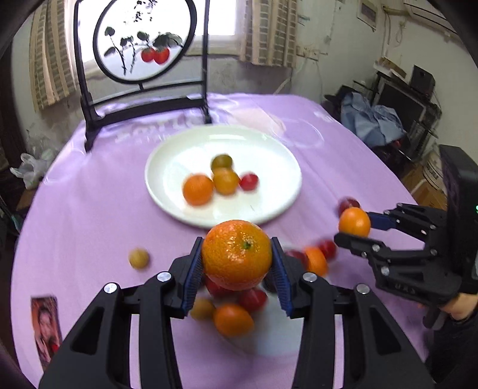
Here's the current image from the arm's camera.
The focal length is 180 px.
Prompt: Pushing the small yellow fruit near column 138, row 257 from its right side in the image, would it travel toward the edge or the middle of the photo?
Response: The edge

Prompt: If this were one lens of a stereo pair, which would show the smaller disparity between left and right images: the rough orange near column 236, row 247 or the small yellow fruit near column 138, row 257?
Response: The small yellow fruit

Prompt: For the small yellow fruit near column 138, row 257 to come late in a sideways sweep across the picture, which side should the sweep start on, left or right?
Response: Right

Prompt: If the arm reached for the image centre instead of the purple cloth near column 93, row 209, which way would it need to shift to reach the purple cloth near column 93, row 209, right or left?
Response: Left

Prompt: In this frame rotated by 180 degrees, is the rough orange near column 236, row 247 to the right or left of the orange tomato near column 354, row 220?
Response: Right

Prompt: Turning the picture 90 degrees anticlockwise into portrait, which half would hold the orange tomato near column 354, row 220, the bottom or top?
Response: Top

